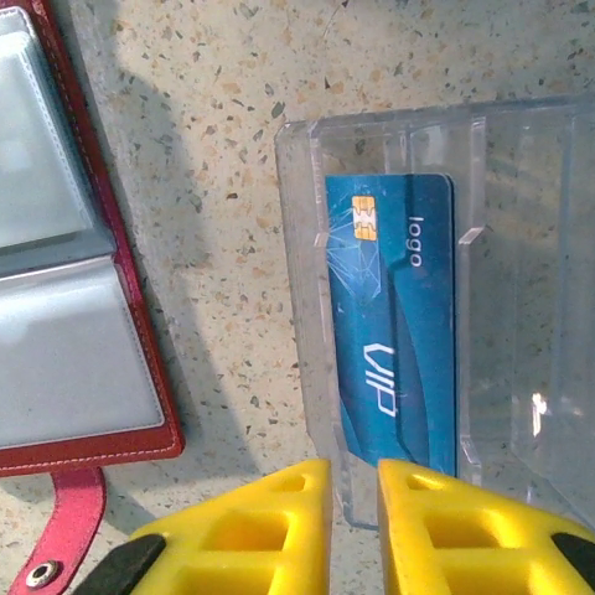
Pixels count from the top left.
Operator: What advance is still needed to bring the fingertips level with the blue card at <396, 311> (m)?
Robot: 0.038 m
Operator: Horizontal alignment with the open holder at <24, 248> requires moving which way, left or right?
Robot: left
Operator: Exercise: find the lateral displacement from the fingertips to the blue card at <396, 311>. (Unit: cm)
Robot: right 1.0 cm
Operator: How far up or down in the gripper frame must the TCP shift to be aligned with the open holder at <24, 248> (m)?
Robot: up 0.020 m
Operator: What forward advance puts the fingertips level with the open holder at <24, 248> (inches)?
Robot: 3.0 in
